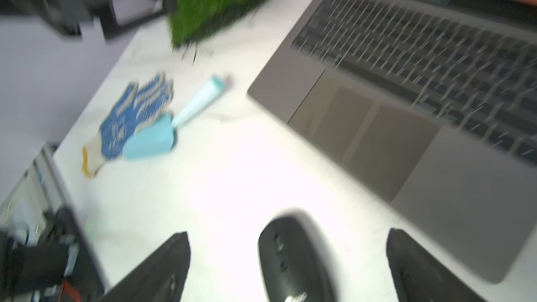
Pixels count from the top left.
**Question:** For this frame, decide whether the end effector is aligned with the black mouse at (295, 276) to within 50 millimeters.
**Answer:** no

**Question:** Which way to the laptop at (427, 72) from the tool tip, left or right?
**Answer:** right

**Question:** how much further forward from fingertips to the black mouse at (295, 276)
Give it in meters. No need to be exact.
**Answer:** 0.05 meters

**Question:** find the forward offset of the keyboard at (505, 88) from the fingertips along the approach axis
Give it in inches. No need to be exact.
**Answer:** 5 inches

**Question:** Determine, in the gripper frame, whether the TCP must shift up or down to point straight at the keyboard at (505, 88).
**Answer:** up

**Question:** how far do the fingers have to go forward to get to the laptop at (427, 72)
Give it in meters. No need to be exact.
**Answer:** 0.16 meters

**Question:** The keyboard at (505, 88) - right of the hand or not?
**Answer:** yes

